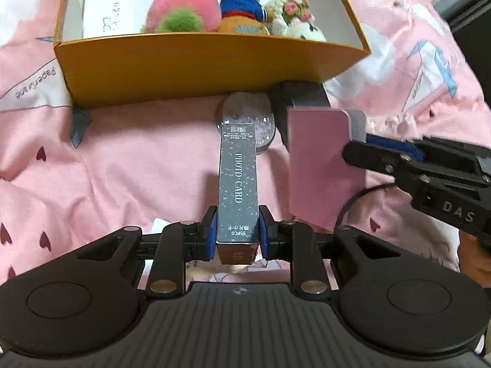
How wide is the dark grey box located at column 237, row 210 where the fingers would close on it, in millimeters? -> 21mm
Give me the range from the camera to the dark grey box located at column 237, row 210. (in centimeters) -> 13.7cm
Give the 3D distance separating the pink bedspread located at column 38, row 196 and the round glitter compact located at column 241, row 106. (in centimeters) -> 22.2cm
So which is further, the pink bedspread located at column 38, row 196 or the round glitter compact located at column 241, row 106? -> the round glitter compact
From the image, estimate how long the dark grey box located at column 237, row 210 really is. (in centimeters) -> 9.1cm
